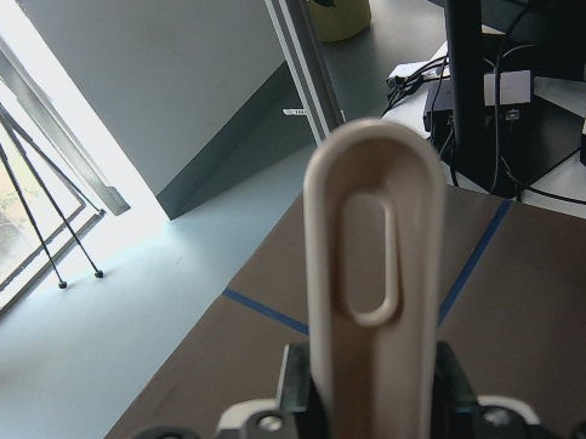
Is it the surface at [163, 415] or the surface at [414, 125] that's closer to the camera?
The nearer one is the surface at [163, 415].

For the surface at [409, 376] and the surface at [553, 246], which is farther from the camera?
I'd go with the surface at [553, 246].

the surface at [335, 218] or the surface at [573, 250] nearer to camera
The surface at [335, 218], I think.

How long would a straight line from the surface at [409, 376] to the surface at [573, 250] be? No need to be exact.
That's roughly 18 in.

